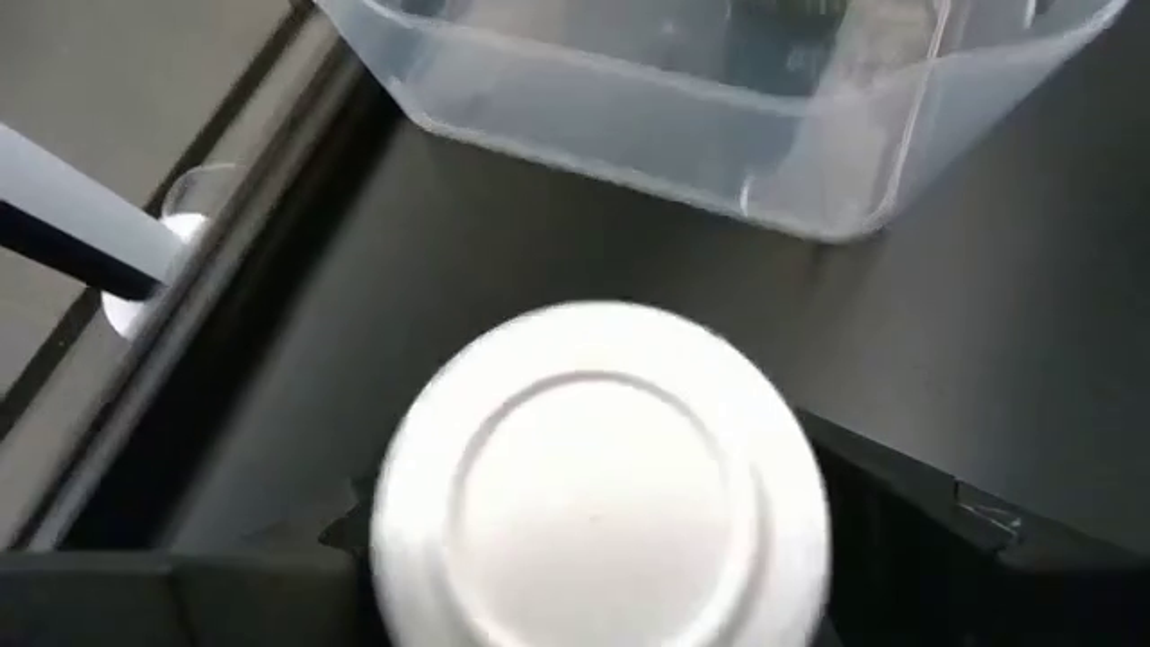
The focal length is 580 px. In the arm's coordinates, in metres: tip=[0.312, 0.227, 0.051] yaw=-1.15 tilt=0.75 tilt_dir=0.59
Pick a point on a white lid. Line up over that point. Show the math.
White lid: at (601, 518)
Going straight down, the gripper lands at: (633, 430)
Gap right in the picture ≈ -0.001 m
Gap up in the picture ≈ -0.019 m
Picture right, in the arm's axes = (cos(yaw), sin(yaw)) = (cos(-1.15), sin(-1.15)) = (0.408, -0.913)
Picture up, in the arm's axes = (-sin(yaw), cos(yaw)) = (0.913, 0.408)
Move = gap right * picture right + gap up * picture up = -0.001 * (0.408, -0.913) + (-0.019) * (0.913, 0.408) = (-0.018, -0.007) m
New position = tip + move = (0.312, 0.227) + (-0.018, -0.007) = (0.294, 0.220) m
Length of the move = sqrt((-0.018)^2 + (-0.007)^2) = 0.019 m
Lined up already (within 0.02 m)? 0.019 < 0.02, so yes
